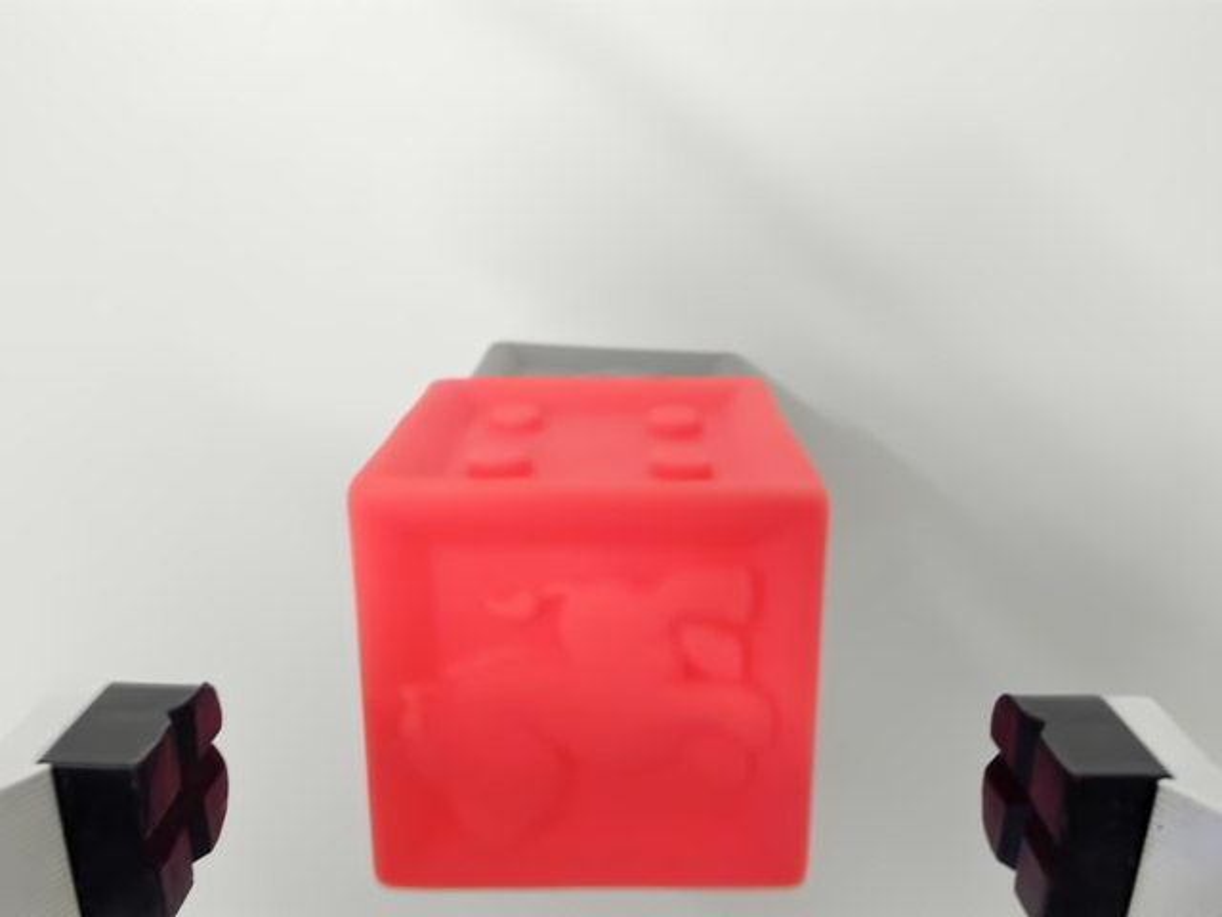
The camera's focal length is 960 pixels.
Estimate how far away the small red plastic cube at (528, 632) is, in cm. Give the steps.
Actual size ≈ 5.2 cm
Endpoints: (361, 632), (818, 632)
Size in the image = 818 − 361 = 457 px
Distance = focal length × actual size ÷ size in the image = 960 × 5.2 ÷ 457 = 10.9 cm
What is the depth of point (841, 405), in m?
0.212
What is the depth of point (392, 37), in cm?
19.1
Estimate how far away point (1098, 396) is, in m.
0.212
